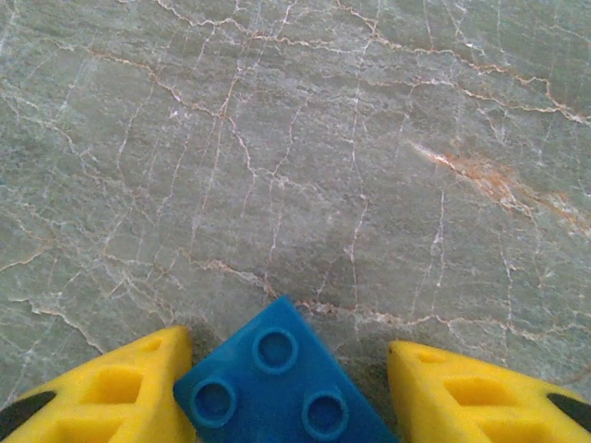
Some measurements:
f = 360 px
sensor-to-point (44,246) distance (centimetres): 10.1
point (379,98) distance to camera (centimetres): 10.8
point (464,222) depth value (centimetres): 10.1
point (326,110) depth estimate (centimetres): 10.7
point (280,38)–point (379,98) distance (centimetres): 3.6
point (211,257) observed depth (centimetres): 10.0
